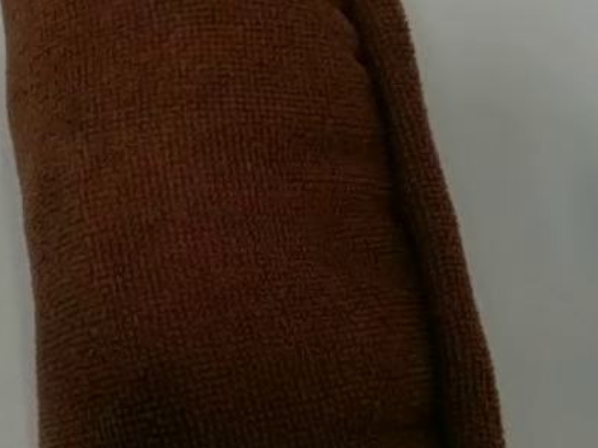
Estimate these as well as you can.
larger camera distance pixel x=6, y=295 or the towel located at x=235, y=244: pixel x=6, y=295
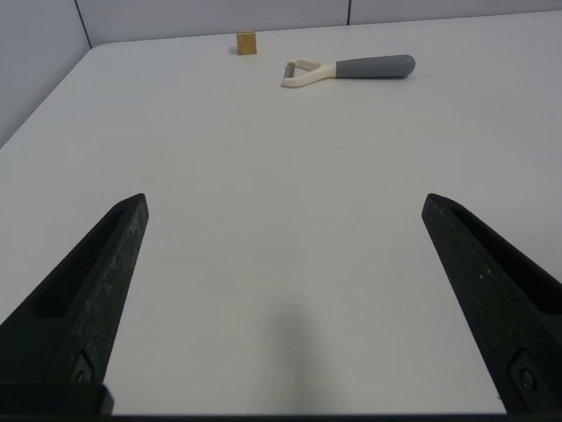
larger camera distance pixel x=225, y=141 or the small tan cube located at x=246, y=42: small tan cube located at x=246, y=42
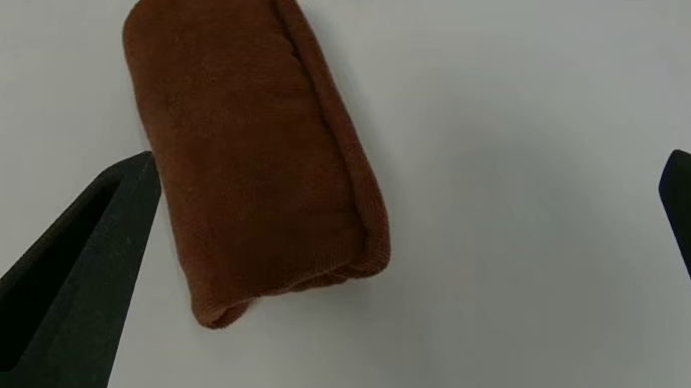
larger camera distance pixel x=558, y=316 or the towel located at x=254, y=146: pixel x=558, y=316
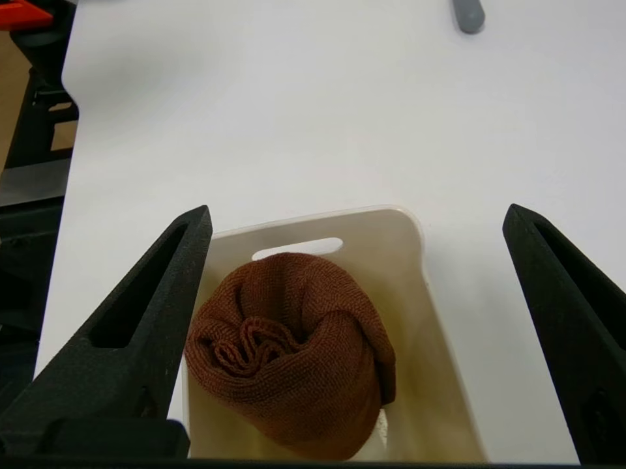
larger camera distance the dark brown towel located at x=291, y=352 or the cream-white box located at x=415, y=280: cream-white box
